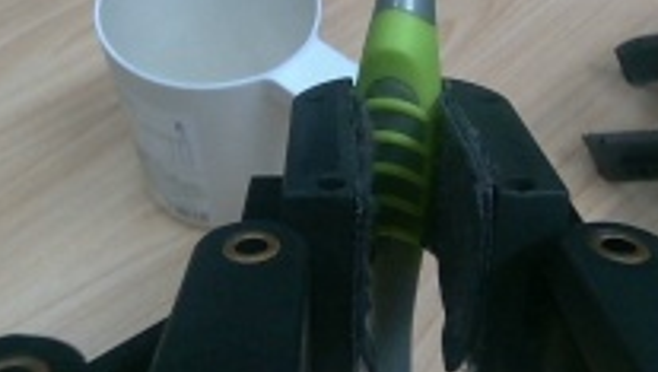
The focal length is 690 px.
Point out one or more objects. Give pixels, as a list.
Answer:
- cup [205, 77]

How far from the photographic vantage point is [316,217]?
78 mm

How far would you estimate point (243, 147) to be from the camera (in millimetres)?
241

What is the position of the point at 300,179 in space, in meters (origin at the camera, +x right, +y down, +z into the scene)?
(-0.003, -0.001, 0.081)

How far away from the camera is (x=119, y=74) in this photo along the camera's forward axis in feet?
0.718

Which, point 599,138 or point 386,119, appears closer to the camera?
point 386,119

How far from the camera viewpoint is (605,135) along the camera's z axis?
0.308m

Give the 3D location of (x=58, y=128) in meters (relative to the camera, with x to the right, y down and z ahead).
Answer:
(-0.123, -0.026, 0.313)

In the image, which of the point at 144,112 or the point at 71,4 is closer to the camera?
the point at 144,112

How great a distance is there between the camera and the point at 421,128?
9.9 centimetres

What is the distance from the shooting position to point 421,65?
0.322 feet

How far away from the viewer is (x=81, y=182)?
0.982 ft

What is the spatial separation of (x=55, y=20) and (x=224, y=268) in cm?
31.9

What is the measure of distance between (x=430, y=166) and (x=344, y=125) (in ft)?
0.052

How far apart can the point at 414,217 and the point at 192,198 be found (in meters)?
0.179

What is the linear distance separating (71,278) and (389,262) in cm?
20.7

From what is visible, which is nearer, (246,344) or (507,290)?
(246,344)

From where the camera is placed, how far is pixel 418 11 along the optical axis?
0.098 m
